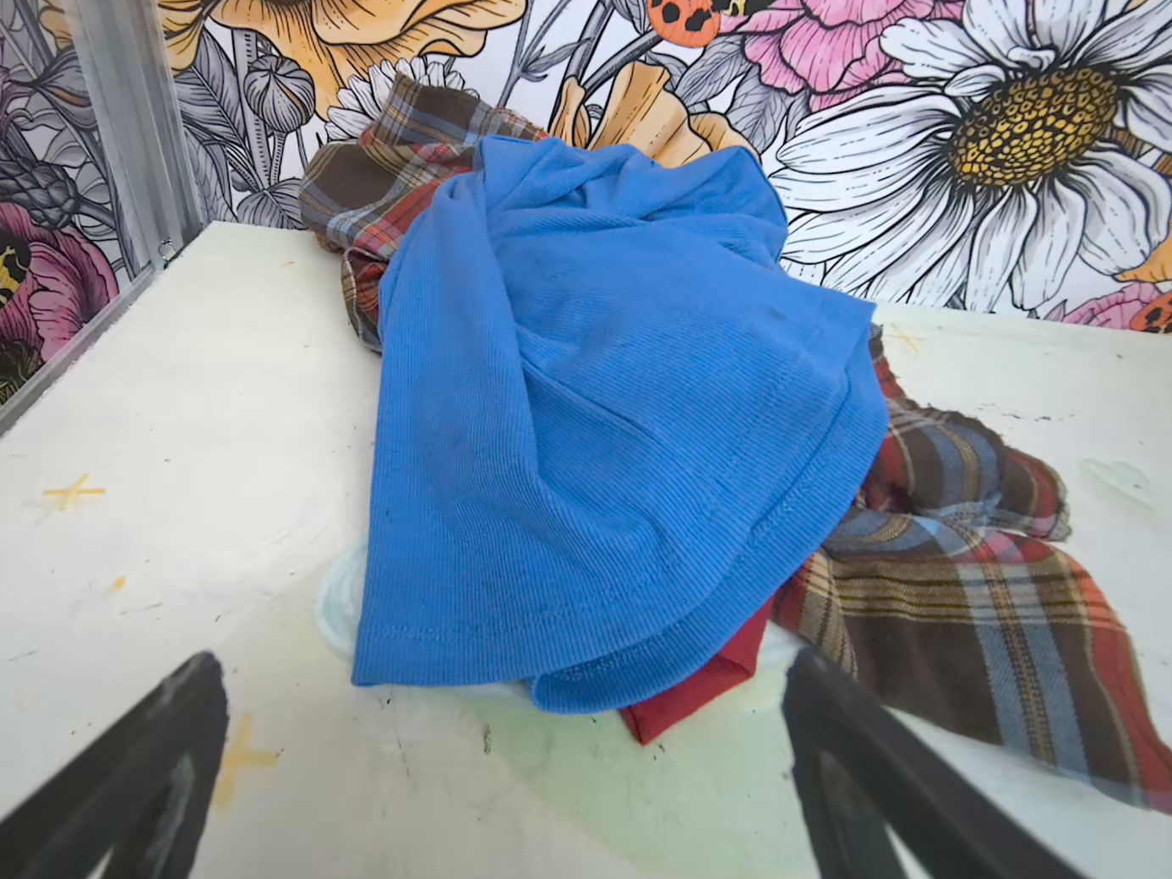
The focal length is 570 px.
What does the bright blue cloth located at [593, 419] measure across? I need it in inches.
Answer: ~8 inches
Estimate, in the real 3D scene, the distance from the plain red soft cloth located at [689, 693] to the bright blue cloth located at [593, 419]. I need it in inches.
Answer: ~4 inches
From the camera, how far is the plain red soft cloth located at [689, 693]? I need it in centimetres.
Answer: ~20 centimetres
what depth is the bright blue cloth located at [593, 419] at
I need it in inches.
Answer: ~8 inches
